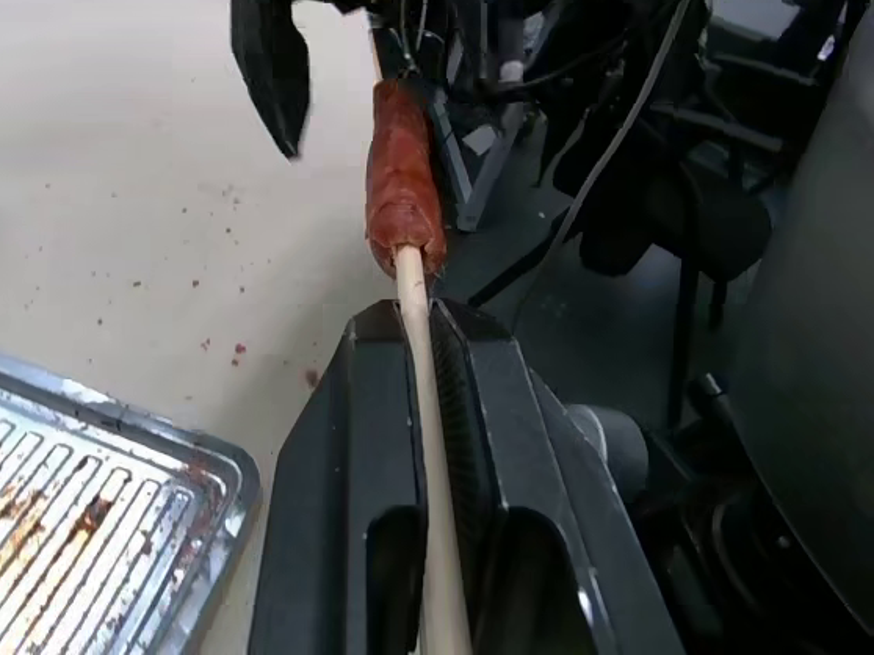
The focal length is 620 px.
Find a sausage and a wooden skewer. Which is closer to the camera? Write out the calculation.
Sausage: at (401, 199), depth ≈ 12.6 cm
Wooden skewer: at (444, 607), depth ≈ 6.5 cm
Compare the depths: 6.5 < 12.6
Answer: wooden skewer
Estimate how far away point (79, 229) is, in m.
0.339
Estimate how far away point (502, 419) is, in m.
0.066
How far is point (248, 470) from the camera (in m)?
0.244
